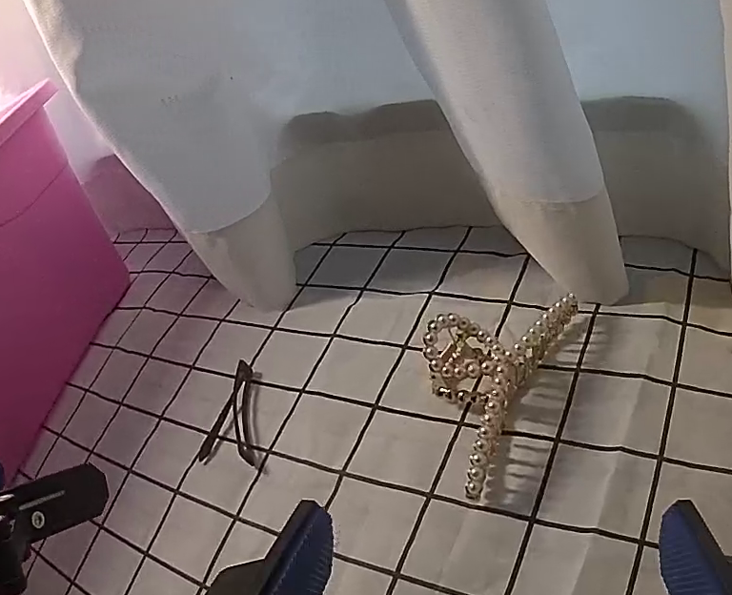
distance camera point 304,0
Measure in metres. 0.310 metres
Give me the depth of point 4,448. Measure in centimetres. 35.0 centimetres
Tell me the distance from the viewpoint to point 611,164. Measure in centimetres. 28.9 centimetres
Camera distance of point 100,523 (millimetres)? 303 millimetres
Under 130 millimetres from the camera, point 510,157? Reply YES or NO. NO
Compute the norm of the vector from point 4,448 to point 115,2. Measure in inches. 11.5 inches
